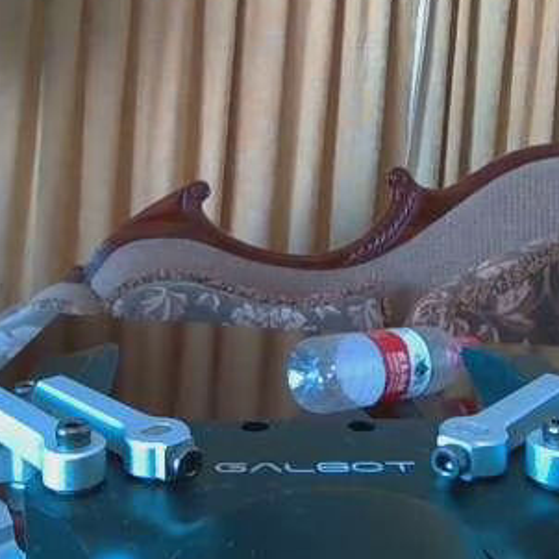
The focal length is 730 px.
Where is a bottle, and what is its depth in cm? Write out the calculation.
Position in the image: (372, 369)
Endpoints: (370, 331), (379, 407)
Size in the image = √((379 - 370)² + (407 - 331)²) = 77 px
True size ≈ 6.4 cm
Depth = focal length · true size / size in the image = 730 · 6.4 / 77 = 60.7 cm
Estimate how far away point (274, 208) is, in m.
2.547
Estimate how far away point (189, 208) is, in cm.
201.7
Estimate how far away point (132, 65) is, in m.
2.517
